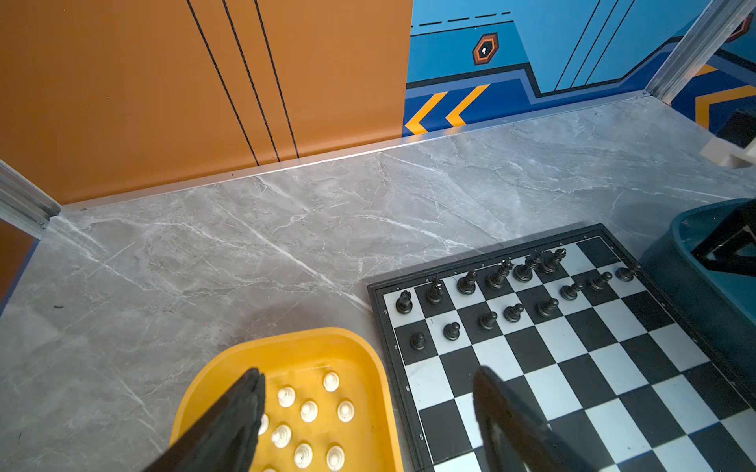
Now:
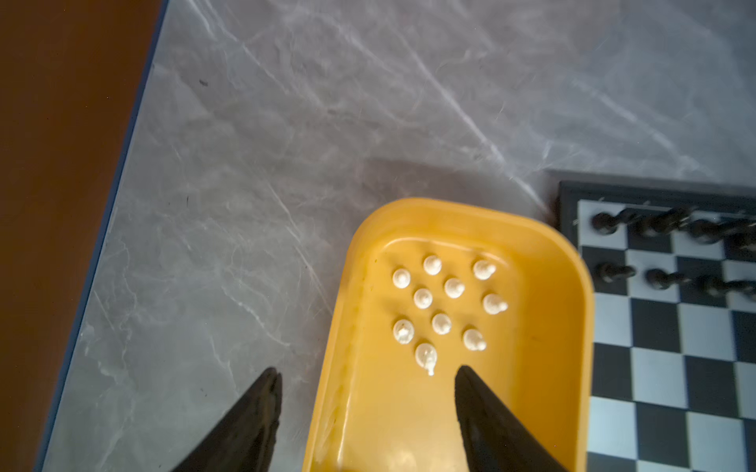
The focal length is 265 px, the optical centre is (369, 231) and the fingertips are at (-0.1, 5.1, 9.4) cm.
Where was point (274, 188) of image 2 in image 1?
[127, 383]
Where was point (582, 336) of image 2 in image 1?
[386, 418]
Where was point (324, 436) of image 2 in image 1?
out of view
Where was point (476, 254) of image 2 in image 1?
[323, 369]
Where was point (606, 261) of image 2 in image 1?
[415, 333]
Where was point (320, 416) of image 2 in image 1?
out of view
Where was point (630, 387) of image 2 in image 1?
[467, 437]
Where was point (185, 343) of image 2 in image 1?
out of view
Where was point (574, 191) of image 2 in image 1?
[377, 289]
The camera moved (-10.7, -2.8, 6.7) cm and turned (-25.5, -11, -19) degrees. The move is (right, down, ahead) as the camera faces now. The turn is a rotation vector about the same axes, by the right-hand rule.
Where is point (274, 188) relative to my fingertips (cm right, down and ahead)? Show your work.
Match in image 1: (127, 383)
Lens distortion: small
Corrected for the turn = (127, 383) rotated by (25.5, 11, 19) degrees = (209, 183)
Shift in x = 209 - 274 = -65 px
Pixels from centre = 209 - 369 = -160 px
Depth = (focal length · move right - pixels from centre · move ahead) / shift = (265 · (-10.7) - (-160) · 6.7) / (-65) = (-2835.5 - (-1072)) / (-65) = -1763.5 / (-65) = 27.1 cm
Right of the camera ≈ -9.7 cm
Down from the camera ≈ -4.2 cm
Offset = (right, down, depth) - fingertips = (-9.7, -4.2, 27.1) - (-0.1, 5.1, 9.4) = (-9.6, -9.3, 17.7) cm
Between the fingers? no
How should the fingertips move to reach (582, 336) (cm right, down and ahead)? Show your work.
Match in image 1: (386, 418)
Lens distortion: small
Corrected for the turn = (386, 418) rotated by (25.5, 11, 19) degrees = (396, 283)
Shift in x = 396 - 582 = -186 px
Pixels from centre = 396 - 369 = 27 px
Depth = (focal length · move right - pixels from centre · move ahead) / shift = (265 · (-10.7) - 27 · 6.7) / (-186) = (-2835.5 - 180.9) / (-186) = -3016.4 / (-186) = 16.2 cm
Right of the camera ≈ 13.1 cm
Down from the camera ≈ 6.0 cm
Offset = (right, down, depth) - fingertips = (13.1, 6.0, 16.2) - (-0.1, 5.1, 9.4) = (13.2, 0.9, 6.8) cm
Between the fingers? no
